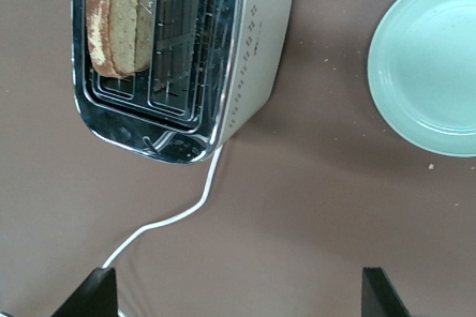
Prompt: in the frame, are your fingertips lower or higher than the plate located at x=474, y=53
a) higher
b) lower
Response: b

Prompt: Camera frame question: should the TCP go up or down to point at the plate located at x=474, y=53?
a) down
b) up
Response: b

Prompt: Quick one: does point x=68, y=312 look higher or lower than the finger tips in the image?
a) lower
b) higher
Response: a

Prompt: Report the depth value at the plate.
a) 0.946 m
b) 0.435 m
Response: b

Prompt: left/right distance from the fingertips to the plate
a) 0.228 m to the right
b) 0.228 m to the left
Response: a

